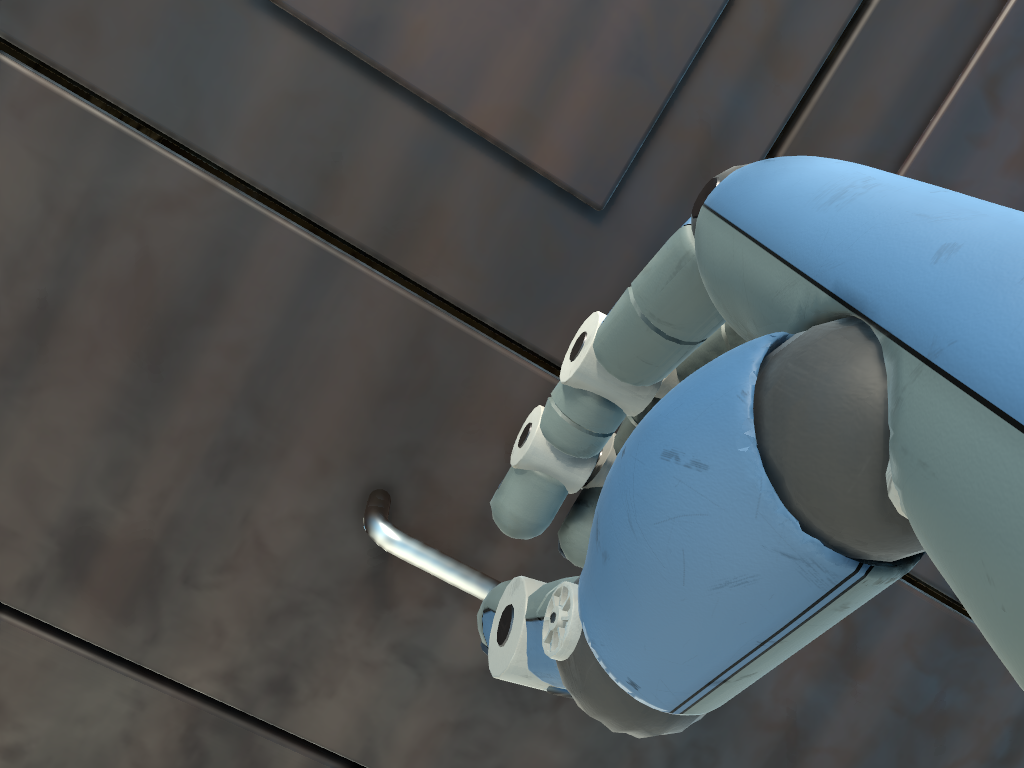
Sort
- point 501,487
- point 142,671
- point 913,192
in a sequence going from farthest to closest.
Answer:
point 142,671, point 501,487, point 913,192

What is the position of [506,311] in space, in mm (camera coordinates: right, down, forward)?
(-2, -31, 320)

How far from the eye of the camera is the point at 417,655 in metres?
0.345

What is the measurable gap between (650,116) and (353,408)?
17.5cm

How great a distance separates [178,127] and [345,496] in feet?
0.542

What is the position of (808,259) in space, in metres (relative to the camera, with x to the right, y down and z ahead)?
(0.052, -0.022, 0.130)

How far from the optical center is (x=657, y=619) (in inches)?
5.27

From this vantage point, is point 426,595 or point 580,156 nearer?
point 580,156

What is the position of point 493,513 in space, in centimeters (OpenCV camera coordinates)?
(-0.7, 4.8, 27.5)

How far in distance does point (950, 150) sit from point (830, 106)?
0.056 m

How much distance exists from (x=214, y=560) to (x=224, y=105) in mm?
191

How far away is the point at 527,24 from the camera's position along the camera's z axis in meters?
0.295

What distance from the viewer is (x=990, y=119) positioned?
0.321 metres

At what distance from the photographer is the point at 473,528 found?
33.6 centimetres

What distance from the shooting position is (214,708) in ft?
1.120

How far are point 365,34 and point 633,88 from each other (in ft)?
0.357

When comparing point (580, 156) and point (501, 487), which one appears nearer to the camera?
point (501, 487)

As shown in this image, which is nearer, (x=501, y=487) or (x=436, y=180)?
(x=501, y=487)

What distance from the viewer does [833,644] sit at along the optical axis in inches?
14.41

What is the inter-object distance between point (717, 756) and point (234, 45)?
0.390m

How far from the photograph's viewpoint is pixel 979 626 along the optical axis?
0.293 ft

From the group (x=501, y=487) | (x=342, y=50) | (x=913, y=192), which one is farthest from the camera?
(x=342, y=50)

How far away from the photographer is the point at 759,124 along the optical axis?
0.317 metres
